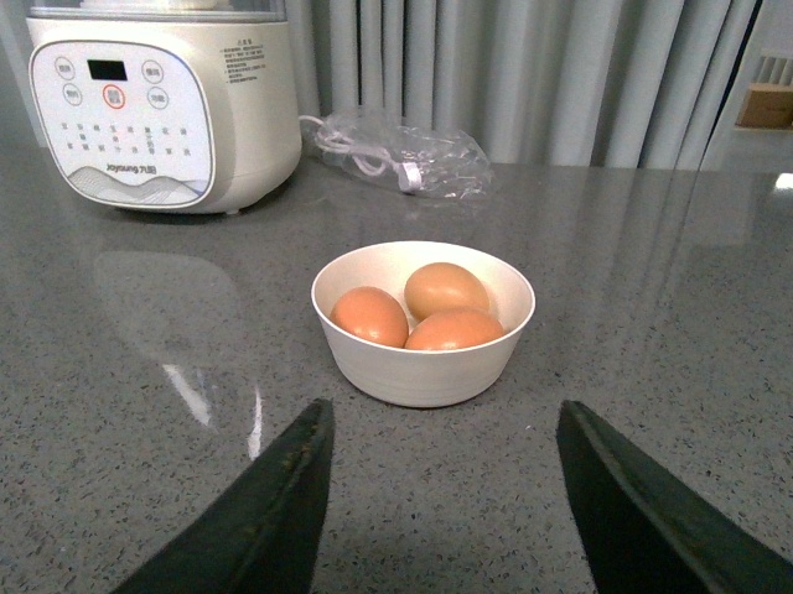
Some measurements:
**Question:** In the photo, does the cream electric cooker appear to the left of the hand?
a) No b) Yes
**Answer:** b

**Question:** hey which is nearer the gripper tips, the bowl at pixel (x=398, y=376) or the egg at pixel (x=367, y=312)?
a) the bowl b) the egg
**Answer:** a

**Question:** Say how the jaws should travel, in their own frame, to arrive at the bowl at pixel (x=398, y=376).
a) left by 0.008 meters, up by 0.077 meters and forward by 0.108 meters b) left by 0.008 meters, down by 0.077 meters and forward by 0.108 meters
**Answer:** b

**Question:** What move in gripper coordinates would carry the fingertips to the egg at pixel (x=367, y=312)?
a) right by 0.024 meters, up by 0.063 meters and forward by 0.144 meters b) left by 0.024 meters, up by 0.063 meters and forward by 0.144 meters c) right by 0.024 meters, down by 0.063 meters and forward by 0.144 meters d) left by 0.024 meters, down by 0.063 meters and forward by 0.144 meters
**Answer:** d

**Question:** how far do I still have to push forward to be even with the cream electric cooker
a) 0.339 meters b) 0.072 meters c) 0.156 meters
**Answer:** a

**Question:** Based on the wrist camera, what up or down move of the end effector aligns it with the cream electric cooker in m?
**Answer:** Up by 0.014 meters

